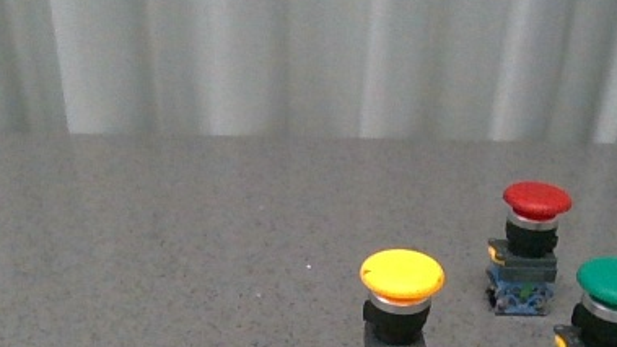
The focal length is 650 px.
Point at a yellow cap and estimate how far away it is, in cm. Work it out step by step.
Pixel: (398, 274)
Edges: (360, 276), (443, 276)
Apparent size = 443 - 360 = 83 px
Real size ≈ 3.8 cm
Distance from the camera = focal length × real size / apparent size = 650 × 3.8 / 83 = 29.8 cm
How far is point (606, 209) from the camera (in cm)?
54.7
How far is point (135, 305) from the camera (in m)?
0.412
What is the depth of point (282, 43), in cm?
68.8
